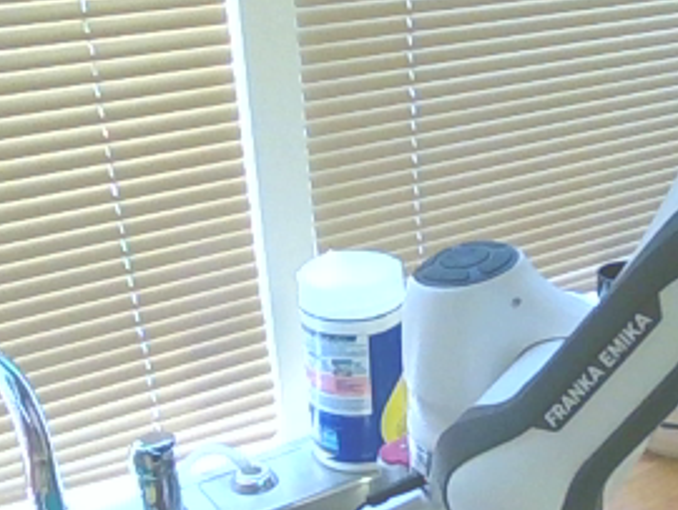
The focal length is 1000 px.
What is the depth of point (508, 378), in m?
0.593
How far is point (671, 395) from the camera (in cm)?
47.9
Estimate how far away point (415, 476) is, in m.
0.706
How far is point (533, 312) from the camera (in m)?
0.614
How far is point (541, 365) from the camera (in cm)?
58.8
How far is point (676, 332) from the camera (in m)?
0.465
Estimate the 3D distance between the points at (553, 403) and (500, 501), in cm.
6.7
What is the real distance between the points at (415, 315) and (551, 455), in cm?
15.4
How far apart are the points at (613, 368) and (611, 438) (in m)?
0.039
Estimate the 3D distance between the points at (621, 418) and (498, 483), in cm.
8.1
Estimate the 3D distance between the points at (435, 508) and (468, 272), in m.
0.183
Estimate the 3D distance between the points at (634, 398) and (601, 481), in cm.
5.5
